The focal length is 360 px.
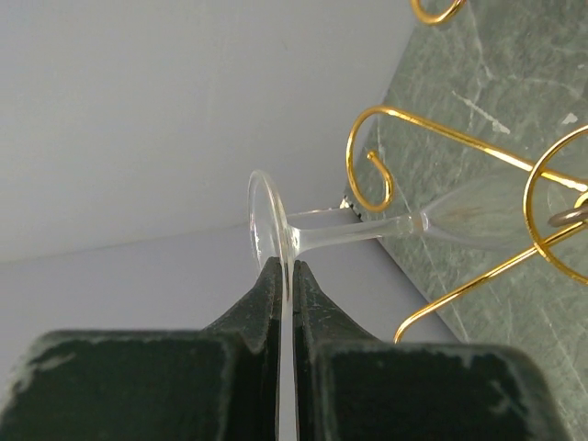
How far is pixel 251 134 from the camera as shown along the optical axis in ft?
1.807

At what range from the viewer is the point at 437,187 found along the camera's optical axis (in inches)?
21.51

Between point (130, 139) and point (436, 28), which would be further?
point (436, 28)

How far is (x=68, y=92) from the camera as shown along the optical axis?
399mm

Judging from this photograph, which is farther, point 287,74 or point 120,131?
point 287,74

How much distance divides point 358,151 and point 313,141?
0.111m

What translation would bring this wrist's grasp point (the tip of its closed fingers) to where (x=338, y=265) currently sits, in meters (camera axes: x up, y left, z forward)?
(-0.057, -0.081, 0.501)

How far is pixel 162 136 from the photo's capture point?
1.592 feet

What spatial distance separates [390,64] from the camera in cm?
57.7

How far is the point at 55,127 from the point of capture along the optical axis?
1.370 feet

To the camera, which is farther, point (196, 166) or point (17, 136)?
point (196, 166)

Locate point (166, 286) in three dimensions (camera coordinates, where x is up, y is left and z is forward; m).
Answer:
(-0.094, 0.187, 0.530)

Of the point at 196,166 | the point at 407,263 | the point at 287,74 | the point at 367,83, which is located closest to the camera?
the point at 287,74

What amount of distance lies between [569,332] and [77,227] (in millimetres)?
652

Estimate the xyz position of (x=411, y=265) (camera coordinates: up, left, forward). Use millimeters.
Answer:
(-74, -202, 615)

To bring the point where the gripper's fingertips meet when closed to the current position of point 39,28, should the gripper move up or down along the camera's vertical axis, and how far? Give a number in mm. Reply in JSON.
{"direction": "up", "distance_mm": 211}

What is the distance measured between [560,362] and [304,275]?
1.524 ft

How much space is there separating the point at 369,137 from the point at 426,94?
0.139 meters

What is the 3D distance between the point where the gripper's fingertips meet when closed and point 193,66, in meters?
0.383

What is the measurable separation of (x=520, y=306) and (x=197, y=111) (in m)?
0.497

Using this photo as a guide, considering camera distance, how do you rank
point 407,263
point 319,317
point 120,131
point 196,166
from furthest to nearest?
1. point 407,263
2. point 196,166
3. point 120,131
4. point 319,317

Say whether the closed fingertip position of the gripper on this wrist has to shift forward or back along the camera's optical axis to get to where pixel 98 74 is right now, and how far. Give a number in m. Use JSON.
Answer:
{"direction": "forward", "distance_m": 0.252}

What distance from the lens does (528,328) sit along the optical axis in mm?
454

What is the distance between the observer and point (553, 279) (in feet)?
1.385

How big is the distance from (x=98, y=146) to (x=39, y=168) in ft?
0.241

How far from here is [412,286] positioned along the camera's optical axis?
0.655 metres

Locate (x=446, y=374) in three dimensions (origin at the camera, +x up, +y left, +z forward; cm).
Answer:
(-1.3, -1.4, 3.2)
